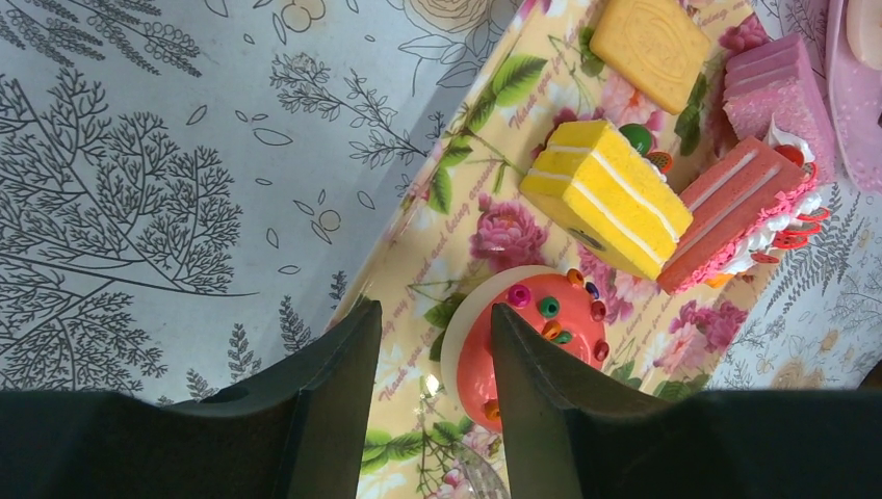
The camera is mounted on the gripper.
Along the tool axis, the yellow cake @ (592, 184) sits beyond the tool tip by four centimetres.
Relative to the end effector, the yellow cake @ (592, 184) falls on the right.
